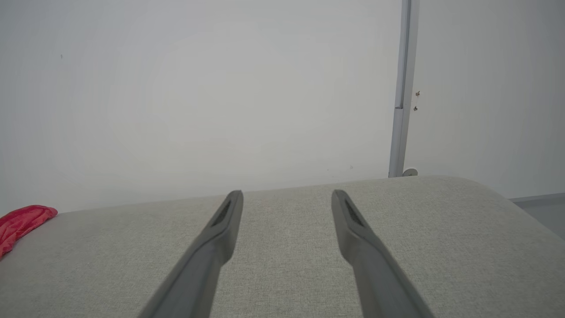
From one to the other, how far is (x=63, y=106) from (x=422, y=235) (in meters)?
0.816

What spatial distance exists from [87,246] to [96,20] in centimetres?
46.4

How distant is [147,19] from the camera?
0.452 meters

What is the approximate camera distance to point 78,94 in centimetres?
52.0

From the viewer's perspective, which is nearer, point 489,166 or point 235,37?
point 235,37

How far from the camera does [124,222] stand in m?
0.426

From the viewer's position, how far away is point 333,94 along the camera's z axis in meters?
0.521

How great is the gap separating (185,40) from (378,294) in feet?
1.830

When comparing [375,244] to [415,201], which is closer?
[375,244]

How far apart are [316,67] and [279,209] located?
327mm

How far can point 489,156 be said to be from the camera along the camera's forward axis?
59.4 centimetres

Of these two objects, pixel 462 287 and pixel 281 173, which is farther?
pixel 281 173

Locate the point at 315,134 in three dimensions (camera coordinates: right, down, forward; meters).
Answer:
(0.089, -0.062, 0.565)

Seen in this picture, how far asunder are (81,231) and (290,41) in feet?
1.923

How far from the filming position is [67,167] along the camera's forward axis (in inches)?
23.81

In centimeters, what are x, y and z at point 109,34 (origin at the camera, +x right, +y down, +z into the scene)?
(-37.8, -27.2, 46.4)

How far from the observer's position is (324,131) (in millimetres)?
562

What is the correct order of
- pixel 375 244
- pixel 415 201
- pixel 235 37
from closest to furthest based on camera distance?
pixel 375 244
pixel 415 201
pixel 235 37

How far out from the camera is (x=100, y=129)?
561 mm

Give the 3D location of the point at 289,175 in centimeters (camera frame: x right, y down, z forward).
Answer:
(2.4, 4.9, 61.7)

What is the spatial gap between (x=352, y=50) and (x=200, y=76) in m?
0.350

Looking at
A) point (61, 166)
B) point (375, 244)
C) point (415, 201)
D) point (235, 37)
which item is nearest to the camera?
point (375, 244)

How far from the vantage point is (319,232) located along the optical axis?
12.44 inches
